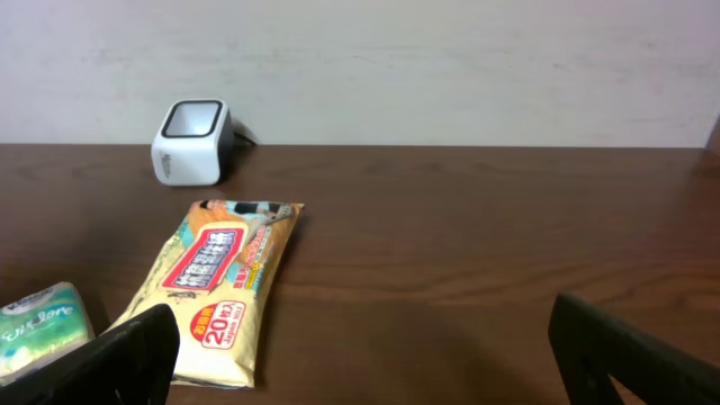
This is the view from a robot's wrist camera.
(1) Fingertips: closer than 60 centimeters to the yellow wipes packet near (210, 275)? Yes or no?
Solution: Yes.
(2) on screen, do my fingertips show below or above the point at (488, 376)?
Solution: Above.
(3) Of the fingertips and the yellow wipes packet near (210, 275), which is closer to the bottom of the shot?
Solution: The fingertips.
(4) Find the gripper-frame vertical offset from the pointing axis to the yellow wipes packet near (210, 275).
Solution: 10.3 centimeters down.
